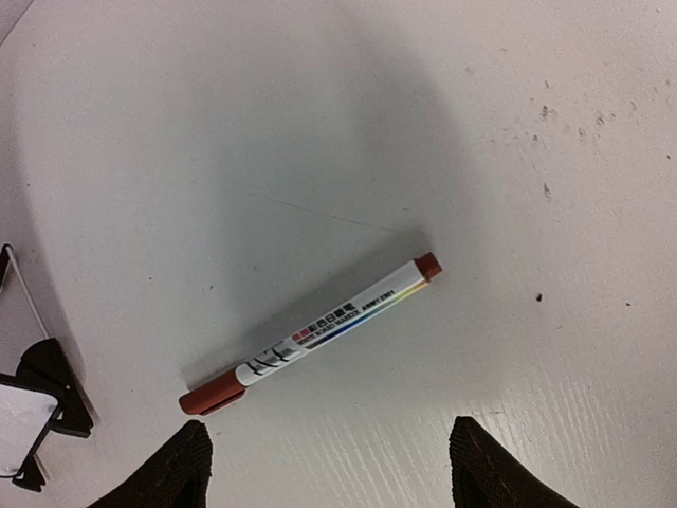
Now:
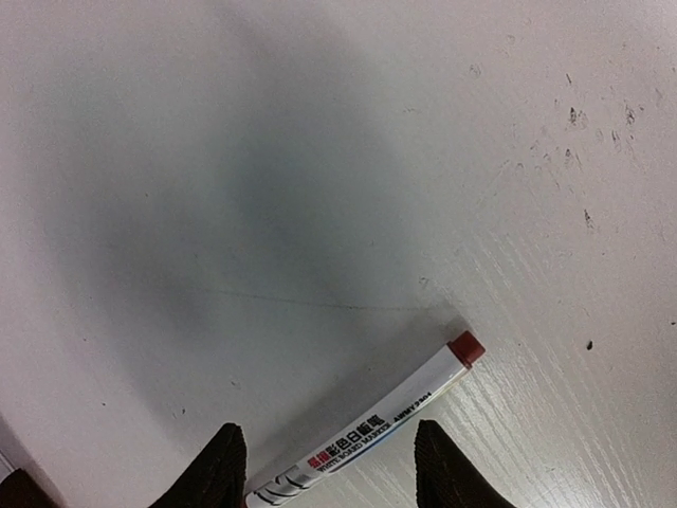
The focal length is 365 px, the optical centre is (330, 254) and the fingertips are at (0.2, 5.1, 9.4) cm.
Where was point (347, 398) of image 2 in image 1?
[333, 290]
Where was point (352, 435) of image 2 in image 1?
[329, 317]
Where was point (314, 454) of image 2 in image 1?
[298, 331]
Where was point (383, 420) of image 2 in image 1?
[354, 307]
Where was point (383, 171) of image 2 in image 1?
[388, 131]
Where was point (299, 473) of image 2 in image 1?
[284, 347]
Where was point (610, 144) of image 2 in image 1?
[576, 137]
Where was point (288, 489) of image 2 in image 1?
[272, 360]
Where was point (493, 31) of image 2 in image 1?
[489, 44]
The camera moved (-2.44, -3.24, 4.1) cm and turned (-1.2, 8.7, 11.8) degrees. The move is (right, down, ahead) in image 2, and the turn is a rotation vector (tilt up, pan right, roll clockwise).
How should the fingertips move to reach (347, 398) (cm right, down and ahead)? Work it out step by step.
Same point in image 1: (333, 290)
Lens distortion: small
Corrected for the turn = (333, 290) rotated by (1.2, -8.7, -11.8) degrees = (284, 287)
Disparity in y = 287 - 398 = -111 px
Pixels from centre = 287 - 254 = 33 px
Depth = (focal length * move down - pixels from centre * move ahead) / disparity = (365 * (-3.24) - 33 * 4.1) / (-111) = (-1182.6 - 135.3) / (-111) = -1317.9 / (-111) = 11.9 cm
Right of the camera: about 0.6 cm
Down from the camera: about 4.9 cm
From the fingertips = (right, down, depth) - fingertips = (0.6, 4.9, 11.9) - (0.2, 5.1, 9.4) = (0.4, -0.2, 2.5) cm
Between the fingers? no
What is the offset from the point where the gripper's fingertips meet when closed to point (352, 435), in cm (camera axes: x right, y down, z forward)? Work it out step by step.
Same point in image 1: (329, 317)
Lens distortion: too large to triangulate
Depth by eye: about 10.6 cm
Right of the camera: about 0.7 cm
Down from the camera: about 5.7 cm
From the fingertips = (right, down, depth) - fingertips = (0.7, 5.7, 10.6) - (0.2, 5.1, 9.4) = (0.5, 0.6, 1.2) cm
Between the fingers? maybe
